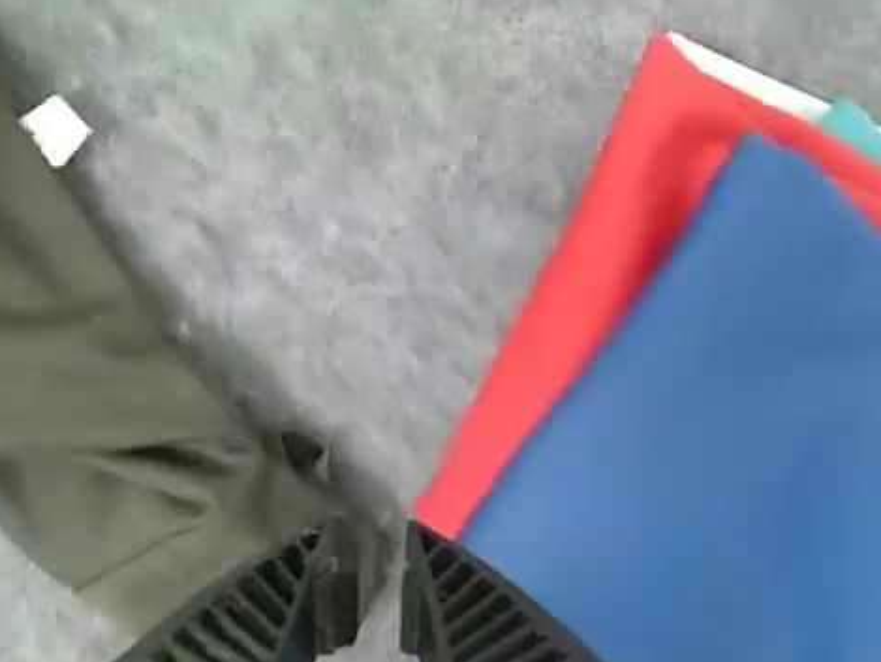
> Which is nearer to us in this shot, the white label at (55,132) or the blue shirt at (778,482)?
blue shirt
